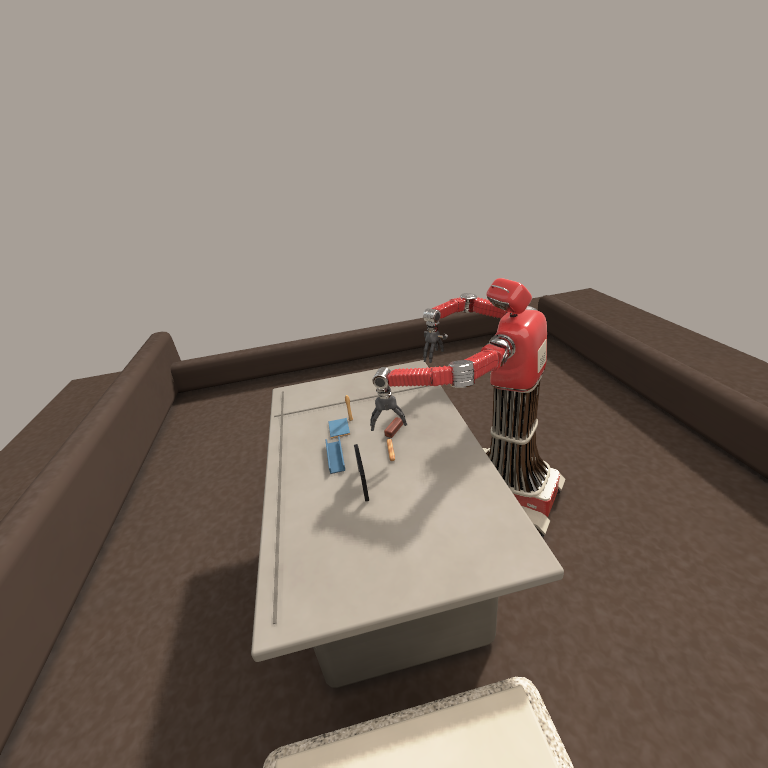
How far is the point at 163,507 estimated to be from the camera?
2.85 metres

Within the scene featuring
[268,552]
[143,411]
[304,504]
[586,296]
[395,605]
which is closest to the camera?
[395,605]

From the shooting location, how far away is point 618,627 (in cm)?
185.5

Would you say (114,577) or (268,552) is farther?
(114,577)

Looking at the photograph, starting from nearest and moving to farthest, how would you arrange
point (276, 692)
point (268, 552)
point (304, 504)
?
point (268, 552) → point (304, 504) → point (276, 692)

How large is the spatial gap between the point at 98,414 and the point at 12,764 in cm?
190.7

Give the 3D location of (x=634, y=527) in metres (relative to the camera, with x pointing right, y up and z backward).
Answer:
(1.444, -0.827, -2.301)

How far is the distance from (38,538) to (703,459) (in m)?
3.99

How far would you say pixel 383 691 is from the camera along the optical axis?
1736mm

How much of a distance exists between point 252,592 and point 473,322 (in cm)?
346.9

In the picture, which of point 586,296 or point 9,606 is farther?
point 586,296

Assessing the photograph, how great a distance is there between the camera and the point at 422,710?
125.7 centimetres

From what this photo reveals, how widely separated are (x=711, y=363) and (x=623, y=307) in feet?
5.03

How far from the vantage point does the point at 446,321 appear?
4503 millimetres

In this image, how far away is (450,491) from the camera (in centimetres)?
162.3

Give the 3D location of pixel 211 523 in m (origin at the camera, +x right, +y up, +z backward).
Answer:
(-1.154, -0.933, -2.669)

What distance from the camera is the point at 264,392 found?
4.13 meters

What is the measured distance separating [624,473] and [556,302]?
2.27m

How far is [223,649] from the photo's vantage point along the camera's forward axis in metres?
1.96

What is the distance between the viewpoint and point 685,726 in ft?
5.02

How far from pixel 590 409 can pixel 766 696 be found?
200.9cm

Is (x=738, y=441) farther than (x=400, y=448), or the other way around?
(x=738, y=441)

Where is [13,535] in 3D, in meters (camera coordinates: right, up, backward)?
(-1.818, -0.743, -1.958)
